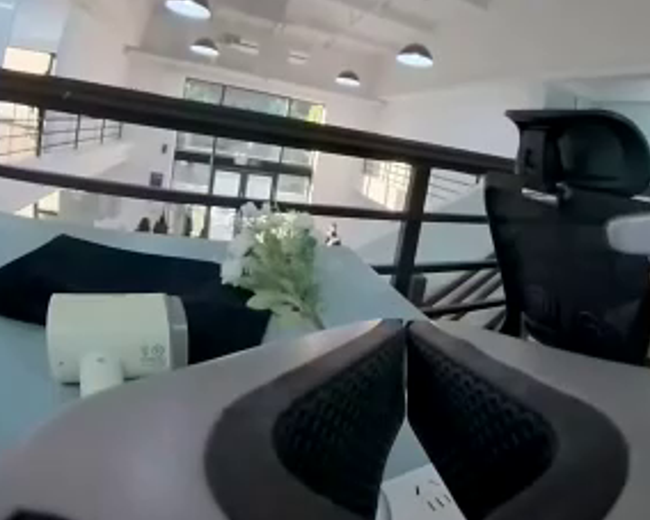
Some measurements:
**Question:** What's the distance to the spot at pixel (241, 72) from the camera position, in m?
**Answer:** 6.058 m

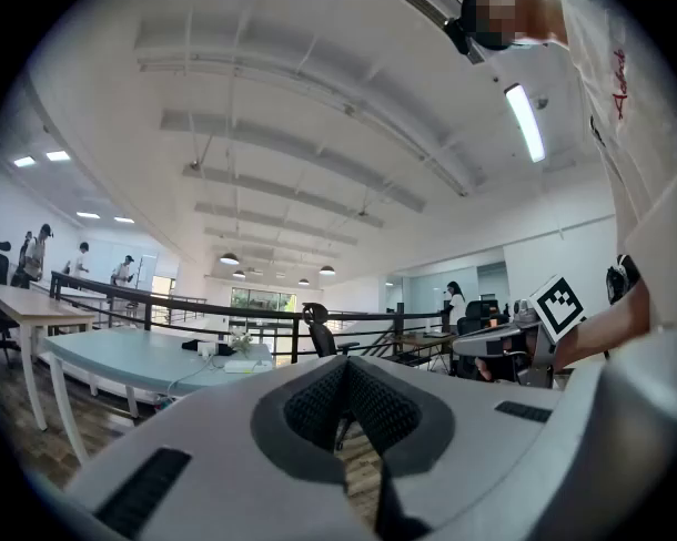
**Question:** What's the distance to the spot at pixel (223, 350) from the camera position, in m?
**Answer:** 0.857 m

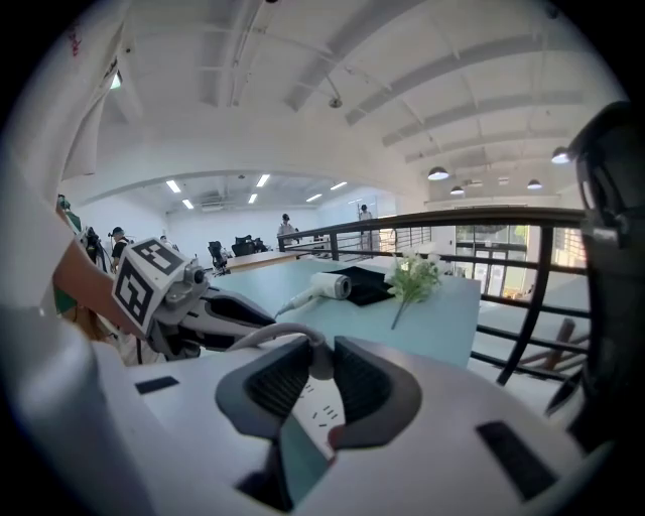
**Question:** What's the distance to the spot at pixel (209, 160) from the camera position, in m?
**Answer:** 1.765 m

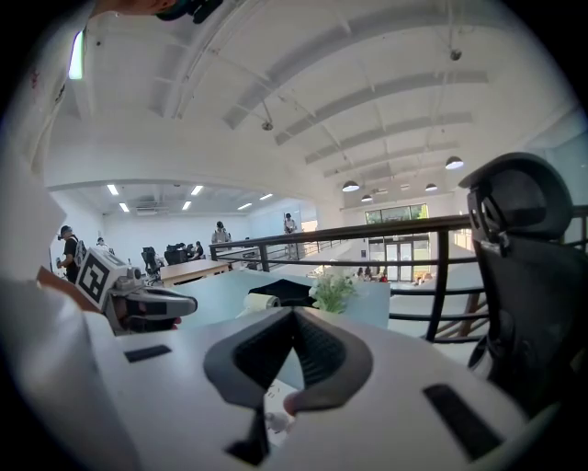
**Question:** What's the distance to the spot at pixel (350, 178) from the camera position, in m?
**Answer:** 5.996 m

